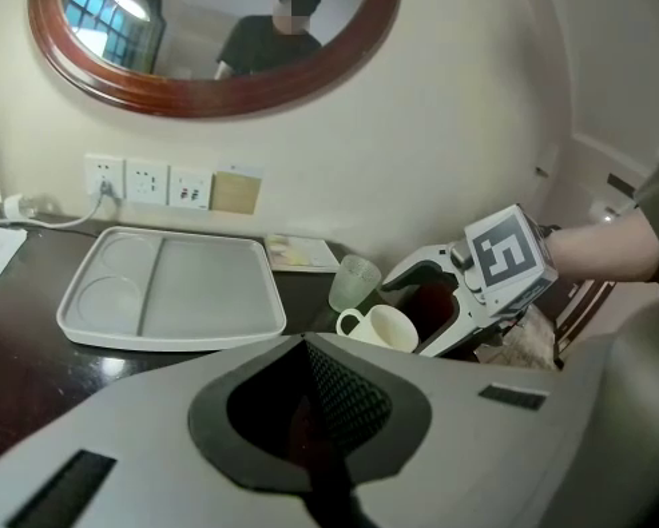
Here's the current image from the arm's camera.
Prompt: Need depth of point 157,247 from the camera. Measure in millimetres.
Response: 286

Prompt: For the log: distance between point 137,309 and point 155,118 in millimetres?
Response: 340

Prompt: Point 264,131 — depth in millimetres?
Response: 343

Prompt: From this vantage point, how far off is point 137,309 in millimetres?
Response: 201

